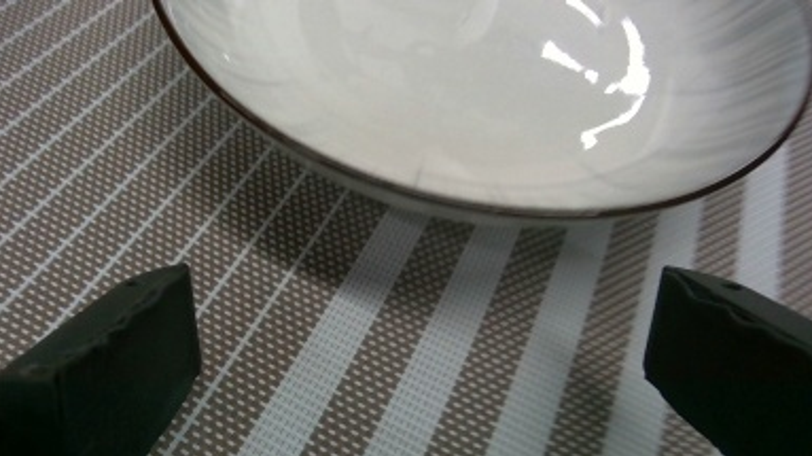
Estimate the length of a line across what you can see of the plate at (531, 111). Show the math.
Actual size ≈ 12.5 cm
Opposite edges: (236, 110), (800, 110)
Apparent size = 800 − 236 = 564 px
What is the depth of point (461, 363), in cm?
10.4
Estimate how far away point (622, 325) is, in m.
0.112
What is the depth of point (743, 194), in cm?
13.6
